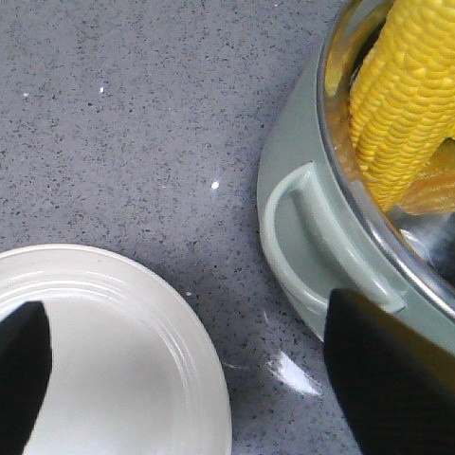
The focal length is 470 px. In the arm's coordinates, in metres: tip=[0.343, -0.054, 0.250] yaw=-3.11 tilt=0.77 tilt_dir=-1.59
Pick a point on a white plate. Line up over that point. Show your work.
White plate: pixel (137, 384)
Spot straight below the gripper: (163, 367)
Gap right in the picture ≈ -0.015 m
Gap up in the picture ≈ -0.009 m
Picture right, in the arm's axes = (cos(yaw), sin(yaw)) = (cos(-3.11), sin(-3.11)) = (-1.000, -0.032)
Picture up, in the arm's axes = (-sin(yaw), cos(yaw)) = (0.032, -1.000)
Move = gap right * picture right + gap up * picture up = -0.015 * (-1.000, -0.032) + (-0.009) * (0.032, -1.000) = (0.015, 0.009) m
Target = tip + move = (0.343, -0.054) + (0.015, 0.009) = (0.358, -0.045) m
Length of the move = sqrt(0.015^2 + 0.009^2) = 0.017 m
Lined up before the move (within 0.02 m)? 0.017 < 0.02, so yes
